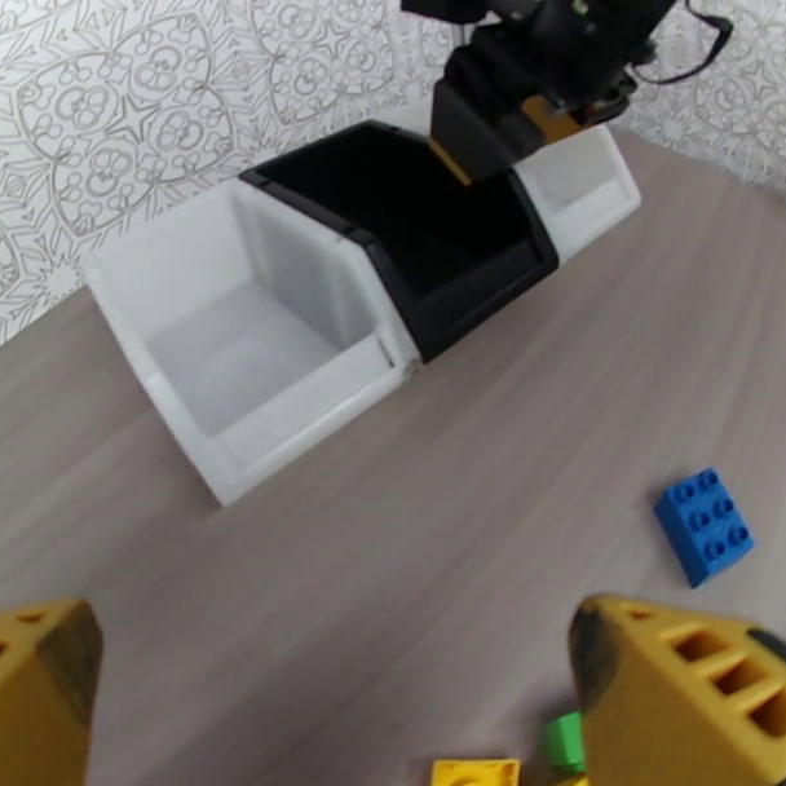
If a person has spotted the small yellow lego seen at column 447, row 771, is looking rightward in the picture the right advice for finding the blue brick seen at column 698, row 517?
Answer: yes
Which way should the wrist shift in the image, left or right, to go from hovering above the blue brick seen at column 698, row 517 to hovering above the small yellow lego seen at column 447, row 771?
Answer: left
